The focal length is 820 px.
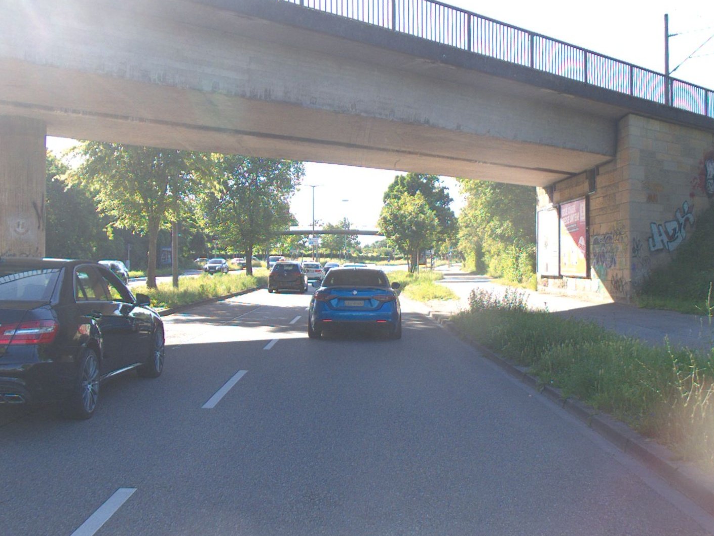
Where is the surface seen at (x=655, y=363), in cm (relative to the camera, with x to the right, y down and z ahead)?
(310, 95, 844)

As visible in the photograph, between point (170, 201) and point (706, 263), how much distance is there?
20.5 metres

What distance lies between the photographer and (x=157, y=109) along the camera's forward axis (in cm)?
1733

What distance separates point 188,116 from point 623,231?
14.0m

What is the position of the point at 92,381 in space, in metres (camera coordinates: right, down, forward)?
(-2.74, 1.12, 8.56)

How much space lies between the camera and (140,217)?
33.6 meters

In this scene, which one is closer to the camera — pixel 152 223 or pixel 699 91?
pixel 699 91

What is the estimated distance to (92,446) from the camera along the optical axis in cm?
680

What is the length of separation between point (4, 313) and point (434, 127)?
48.9 ft

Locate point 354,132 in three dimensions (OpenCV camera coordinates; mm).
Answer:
(-51, -3262, 20687)

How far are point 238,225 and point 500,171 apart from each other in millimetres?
28629

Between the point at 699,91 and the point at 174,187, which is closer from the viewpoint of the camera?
the point at 699,91

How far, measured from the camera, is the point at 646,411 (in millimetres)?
7177

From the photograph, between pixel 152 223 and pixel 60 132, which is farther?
pixel 152 223

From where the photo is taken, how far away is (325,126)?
19.7 metres

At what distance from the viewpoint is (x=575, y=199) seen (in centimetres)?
3004

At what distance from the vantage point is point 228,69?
15.8 metres

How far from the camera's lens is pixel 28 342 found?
6.50 meters

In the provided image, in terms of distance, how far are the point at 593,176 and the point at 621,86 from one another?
210 inches

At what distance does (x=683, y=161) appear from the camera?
2563cm

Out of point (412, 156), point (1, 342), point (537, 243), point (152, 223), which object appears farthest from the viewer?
point (537, 243)

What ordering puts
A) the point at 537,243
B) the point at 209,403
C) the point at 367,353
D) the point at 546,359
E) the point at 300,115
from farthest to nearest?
the point at 537,243
the point at 300,115
the point at 367,353
the point at 546,359
the point at 209,403

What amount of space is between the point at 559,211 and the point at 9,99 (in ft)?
72.6
